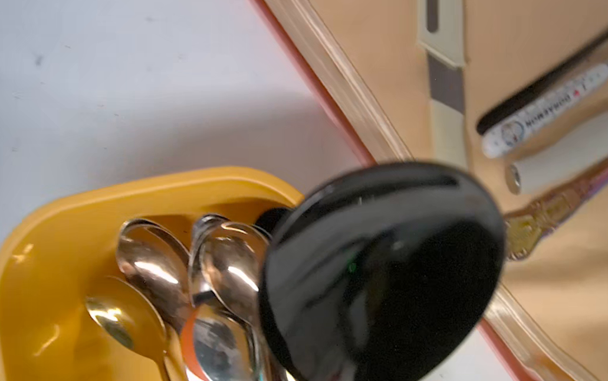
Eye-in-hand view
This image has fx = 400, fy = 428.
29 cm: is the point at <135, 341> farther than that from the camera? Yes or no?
No.
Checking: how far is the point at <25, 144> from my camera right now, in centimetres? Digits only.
27.3
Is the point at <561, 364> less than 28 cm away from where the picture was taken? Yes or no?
Yes.
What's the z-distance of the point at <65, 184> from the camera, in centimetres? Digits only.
26.7
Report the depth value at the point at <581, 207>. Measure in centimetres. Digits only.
20.8
